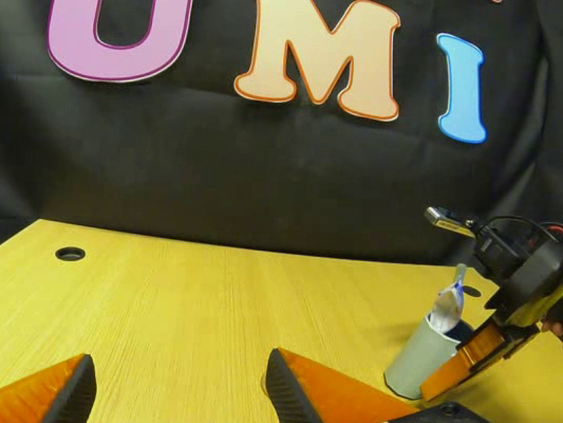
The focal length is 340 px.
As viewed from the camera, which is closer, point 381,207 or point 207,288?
point 207,288

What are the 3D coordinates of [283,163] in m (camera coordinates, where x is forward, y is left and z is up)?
(0.641, -0.006, 0.103)

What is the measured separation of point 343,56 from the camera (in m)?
0.584

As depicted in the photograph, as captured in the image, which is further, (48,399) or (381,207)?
(381,207)

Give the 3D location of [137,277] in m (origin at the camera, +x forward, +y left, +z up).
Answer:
(0.483, 0.220, -0.119)

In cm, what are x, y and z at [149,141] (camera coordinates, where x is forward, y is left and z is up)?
(56.2, 23.2, 14.6)

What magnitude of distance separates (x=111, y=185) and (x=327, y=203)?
0.435 metres

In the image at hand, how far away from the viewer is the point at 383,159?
2.251 feet

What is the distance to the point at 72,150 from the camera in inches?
20.78

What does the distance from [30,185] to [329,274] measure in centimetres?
63.1

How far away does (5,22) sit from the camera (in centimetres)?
37.9

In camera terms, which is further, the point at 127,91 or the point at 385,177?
the point at 385,177

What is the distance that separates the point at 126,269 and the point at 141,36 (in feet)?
1.511

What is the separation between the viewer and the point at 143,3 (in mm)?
453

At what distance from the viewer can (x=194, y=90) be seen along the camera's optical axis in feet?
1.788

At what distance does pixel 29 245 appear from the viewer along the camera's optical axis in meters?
0.466

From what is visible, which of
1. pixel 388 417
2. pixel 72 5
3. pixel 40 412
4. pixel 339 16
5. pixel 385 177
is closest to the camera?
pixel 40 412

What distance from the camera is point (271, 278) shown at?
23.17 inches

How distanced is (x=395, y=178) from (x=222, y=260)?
416 millimetres

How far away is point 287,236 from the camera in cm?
71.1

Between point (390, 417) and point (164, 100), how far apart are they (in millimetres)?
588

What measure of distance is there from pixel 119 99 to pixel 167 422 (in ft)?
1.830

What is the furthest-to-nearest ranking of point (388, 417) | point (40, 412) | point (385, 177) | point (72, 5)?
point (385, 177) > point (72, 5) > point (388, 417) > point (40, 412)
